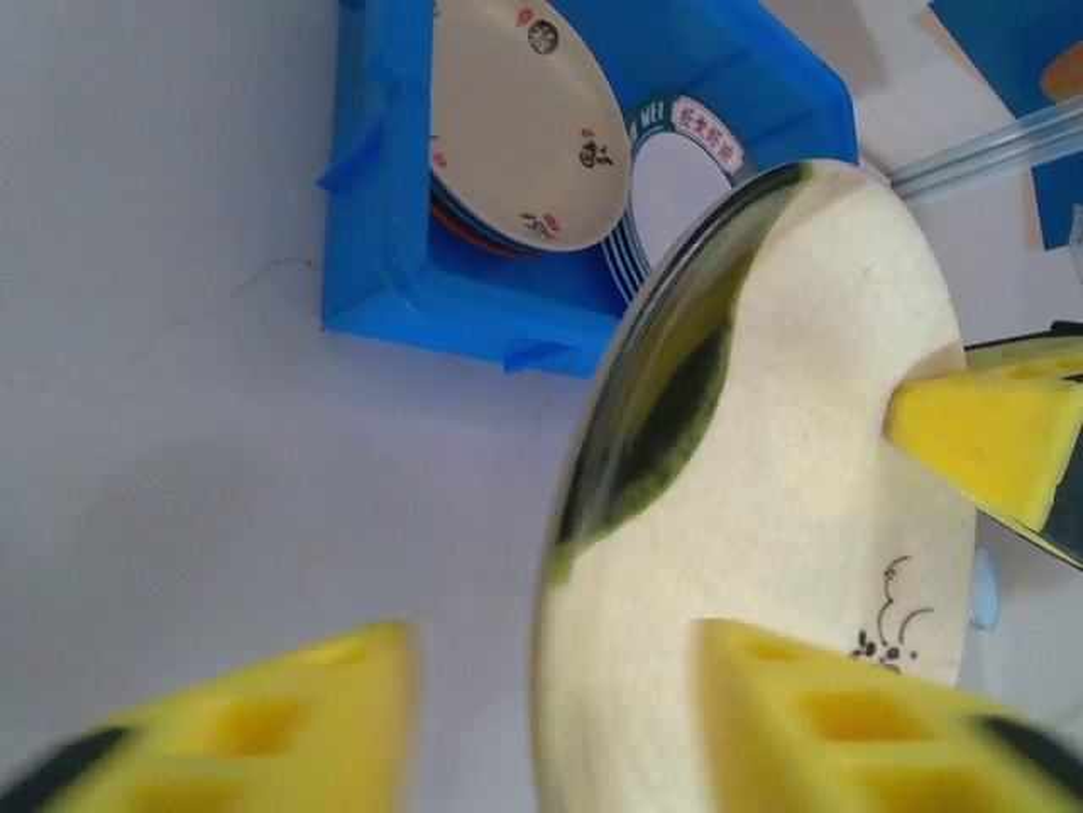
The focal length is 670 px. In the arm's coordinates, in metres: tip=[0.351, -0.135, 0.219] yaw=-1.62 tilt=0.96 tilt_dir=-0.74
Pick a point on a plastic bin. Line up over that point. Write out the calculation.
Plastic bin: at (408, 283)
Spot straight below the gripper: (553, 653)
Error right in the image ~ 0.033 m, after correcting for the viewing angle (in raw pixels, the point is left of the landing spot)
Error up in the image ~ 0.101 m
Image right, in the arm's axes = (cos(yaw), sin(yaw)) = (cos(-1.62), sin(-1.62)) = (-0.049, -0.999)
Image up, in the arm's axes = (-sin(yaw), cos(yaw)) = (0.999, -0.049)
Move = error right * image right + error up * image up = 0.033 * (-0.049, -0.999) + 0.101 * (0.999, -0.049) = (0.099, -0.038) m
Goal = tip + move = (0.351, -0.135) + (0.099, -0.038) = (0.450, -0.173) m
Distance to move = sqrt(0.099**2 + (-0.038)**2) = 0.106 m
Already lined up (within 0.02 m)? 0.106 >= 0.02, so no
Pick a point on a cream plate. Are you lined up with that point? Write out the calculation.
Cream plate: at (528, 148)
Spot straight below the gripper: (553, 653)
Error right in the image ~ 0.132 m, after correcting for the viewing angle (in raw pixels, the point is left of the landing spot)
Error up in the image ~ 0.226 m
Image right, in the arm's axes = (cos(yaw), sin(yaw)) = (cos(-1.62), sin(-1.62)) = (-0.049, -0.999)
Image up, in the arm's axes = (-sin(yaw), cos(yaw)) = (0.999, -0.049)
Move = error right * image right + error up * image up = 0.132 * (-0.049, -0.999) + 0.226 * (0.999, -0.049) = (0.219, -0.143) m
Goal = tip + move = (0.351, -0.135) + (0.219, -0.143) = (0.570, -0.278) m
Distance to move = sqrt(0.219**2 + (-0.143)**2) = 0.262 m
Lined up (within 0.02 m)? 0.262 >= 0.02, so no
